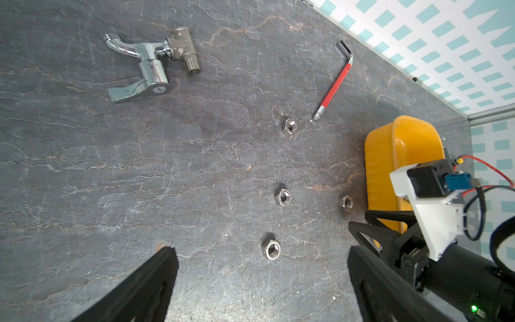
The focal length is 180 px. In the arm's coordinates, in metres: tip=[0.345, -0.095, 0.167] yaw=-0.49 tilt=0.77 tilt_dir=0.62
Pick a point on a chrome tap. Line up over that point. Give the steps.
Chrome tap: pixel (177, 47)
Spot straight below the gripper: (211, 221)
Gap right in the picture: about -0.056 m
Gap up in the picture: about 0.203 m
Picture right, in the arm's axes = (cos(yaw), sin(yaw)) = (cos(-0.49), sin(-0.49)) = (0.882, -0.471)
Picture up, in the arm's axes = (-sin(yaw), cos(yaw)) = (0.471, 0.882)
Move = gap right * picture right + gap up * picture up = -0.056 * (0.882, -0.471) + 0.203 * (0.471, 0.882) = (0.046, 0.205) m
Goal = tip + move = (0.345, -0.095) + (0.046, 0.205) = (0.391, 0.110) m
Distance to move = sqrt(0.046^2 + 0.205^2) = 0.210 m
Already lined up (within 0.02 m)? 0.210 >= 0.02, so no
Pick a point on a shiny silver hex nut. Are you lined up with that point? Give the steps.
Shiny silver hex nut: pixel (290, 128)
Spot straight below the gripper: (211, 221)
Gap right in the picture: about 0.122 m
Gap up in the picture: about 0.135 m
Picture right, in the arm's axes = (cos(yaw), sin(yaw)) = (cos(-0.49), sin(-0.49)) = (0.882, -0.471)
Picture up, in the arm's axes = (-sin(yaw), cos(yaw)) = (0.471, 0.882)
Move = gap right * picture right + gap up * picture up = 0.122 * (0.882, -0.471) + 0.135 * (0.471, 0.882) = (0.171, 0.062) m
Goal = tip + move = (0.345, -0.095) + (0.171, 0.062) = (0.516, -0.033) m
Distance to move = sqrt(0.171^2 + 0.062^2) = 0.182 m
Lined up (within 0.02 m)? 0.182 >= 0.02, so no
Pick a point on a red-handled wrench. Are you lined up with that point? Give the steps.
Red-handled wrench: pixel (342, 46)
Spot straight below the gripper: (211, 221)
Gap right in the picture: about 0.249 m
Gap up in the picture: about 0.319 m
Picture right, in the arm's axes = (cos(yaw), sin(yaw)) = (cos(-0.49), sin(-0.49)) = (0.882, -0.471)
Picture up, in the arm's axes = (-sin(yaw), cos(yaw)) = (0.471, 0.882)
Move = gap right * picture right + gap up * picture up = 0.249 * (0.882, -0.471) + 0.319 * (0.471, 0.882) = (0.370, 0.164) m
Goal = tip + move = (0.345, -0.095) + (0.370, 0.164) = (0.715, 0.069) m
Distance to move = sqrt(0.370^2 + 0.164^2) = 0.405 m
Lined up (within 0.02 m)? 0.405 >= 0.02, so no
